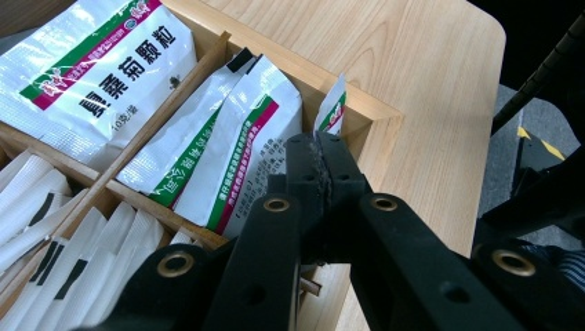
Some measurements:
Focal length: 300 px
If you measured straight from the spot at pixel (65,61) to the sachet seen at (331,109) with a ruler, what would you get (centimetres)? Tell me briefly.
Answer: About 8.9 centimeters, straight-line.
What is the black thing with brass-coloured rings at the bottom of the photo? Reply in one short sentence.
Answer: It is a robotic or hand-held gripper.
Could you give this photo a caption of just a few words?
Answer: Gripper reaching over a box of packets
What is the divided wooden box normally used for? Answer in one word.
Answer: Storage
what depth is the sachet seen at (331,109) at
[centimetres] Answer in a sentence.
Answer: I'd say 10.7 centimeters.
